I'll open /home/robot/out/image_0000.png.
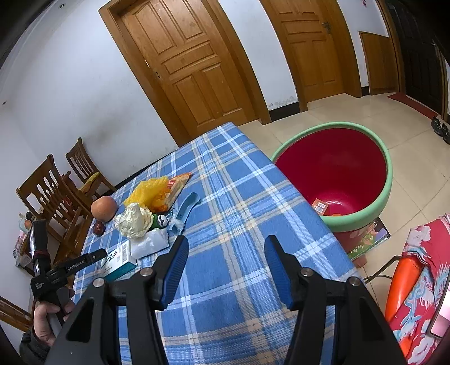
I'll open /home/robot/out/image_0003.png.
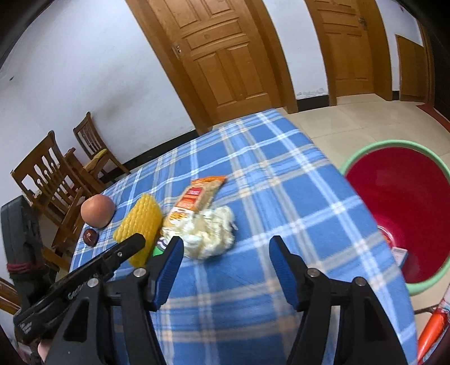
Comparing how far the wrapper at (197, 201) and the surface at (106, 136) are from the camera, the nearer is the wrapper at (197, 201).
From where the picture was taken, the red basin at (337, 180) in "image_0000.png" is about 394 mm away.
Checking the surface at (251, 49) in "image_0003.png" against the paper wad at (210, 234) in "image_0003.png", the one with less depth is the paper wad at (210, 234) in "image_0003.png".
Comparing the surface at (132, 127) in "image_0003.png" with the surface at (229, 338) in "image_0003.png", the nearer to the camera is the surface at (229, 338) in "image_0003.png".
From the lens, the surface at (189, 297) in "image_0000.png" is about 173 mm away.
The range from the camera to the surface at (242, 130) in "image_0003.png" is 310 mm.
